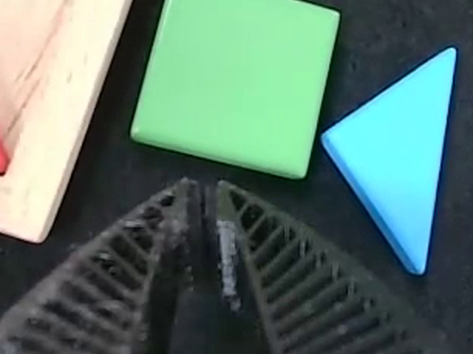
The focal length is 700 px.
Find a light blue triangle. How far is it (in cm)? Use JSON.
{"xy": [399, 158], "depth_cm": 14.9}
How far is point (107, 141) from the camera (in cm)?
14.8
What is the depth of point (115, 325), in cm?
9.6
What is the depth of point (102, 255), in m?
0.111
